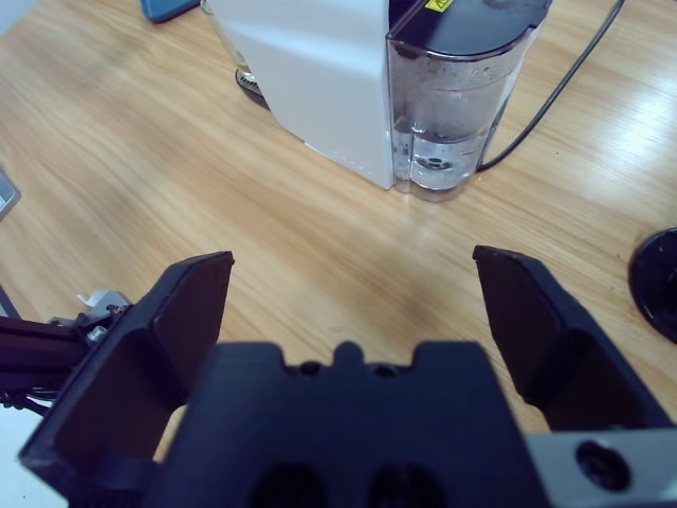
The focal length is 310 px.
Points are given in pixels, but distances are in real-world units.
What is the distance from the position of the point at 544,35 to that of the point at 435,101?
29.6 centimetres

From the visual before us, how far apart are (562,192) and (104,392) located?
1.231ft

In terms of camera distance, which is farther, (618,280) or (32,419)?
(32,419)

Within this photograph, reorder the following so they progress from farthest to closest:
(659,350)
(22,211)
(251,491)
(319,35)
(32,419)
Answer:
(22,211) > (32,419) > (659,350) > (319,35) > (251,491)

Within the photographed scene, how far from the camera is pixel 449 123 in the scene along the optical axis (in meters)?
0.227

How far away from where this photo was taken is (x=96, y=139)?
44.8 cm

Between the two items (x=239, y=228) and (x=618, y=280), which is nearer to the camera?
(x=618, y=280)

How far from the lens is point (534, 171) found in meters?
0.322

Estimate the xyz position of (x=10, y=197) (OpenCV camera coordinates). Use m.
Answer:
(-0.485, -0.102, 0.434)

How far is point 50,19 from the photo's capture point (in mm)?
589

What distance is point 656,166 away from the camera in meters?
0.302

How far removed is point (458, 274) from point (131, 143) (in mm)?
463

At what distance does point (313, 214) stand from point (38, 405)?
0.999 feet

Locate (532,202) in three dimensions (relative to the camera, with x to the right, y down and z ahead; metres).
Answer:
(0.185, -0.066, 0.313)

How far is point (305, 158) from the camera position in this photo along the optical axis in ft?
1.234

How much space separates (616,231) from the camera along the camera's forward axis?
291 millimetres

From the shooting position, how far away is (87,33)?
0.542 metres
